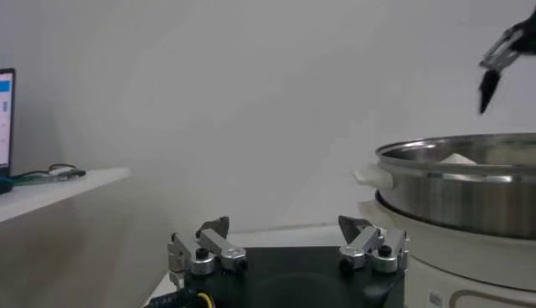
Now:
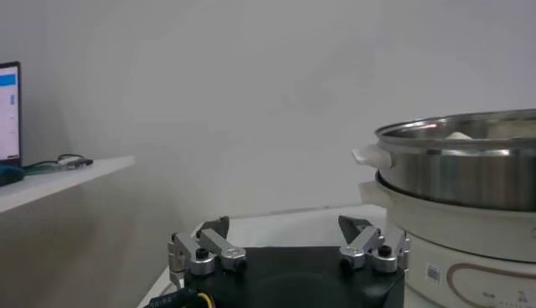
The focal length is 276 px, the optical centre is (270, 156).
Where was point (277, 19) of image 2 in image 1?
[277, 35]
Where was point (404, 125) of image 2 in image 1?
[405, 144]
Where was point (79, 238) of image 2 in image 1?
[68, 250]
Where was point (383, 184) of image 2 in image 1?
[383, 205]
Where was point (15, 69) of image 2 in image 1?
[10, 75]
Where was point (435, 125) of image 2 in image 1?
[434, 146]
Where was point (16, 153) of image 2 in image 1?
[5, 162]
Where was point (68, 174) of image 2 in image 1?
[60, 186]
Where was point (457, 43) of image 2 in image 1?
[453, 64]
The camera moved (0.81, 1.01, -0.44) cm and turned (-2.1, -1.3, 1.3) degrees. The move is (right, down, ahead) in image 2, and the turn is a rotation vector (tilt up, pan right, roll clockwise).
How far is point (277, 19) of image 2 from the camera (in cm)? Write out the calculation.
Match in image 1: (277, 35)
Lens distortion: small
Corrected for the turn = (277, 35) rotated by (2.1, 1.3, -1.3) degrees = (281, 22)
Parallax in x = 281 - 277 = 4 px, too small to triangulate
Depth by eye ≈ 64.5 cm
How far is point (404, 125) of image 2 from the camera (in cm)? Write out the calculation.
Match in image 1: (405, 144)
Lens distortion: small
Corrected for the turn = (405, 144) rotated by (2.1, 1.3, -1.3) degrees = (413, 130)
Parallax in x = 413 - 404 = 9 px, too small to triangulate
Depth by eye ≈ 47.4 cm
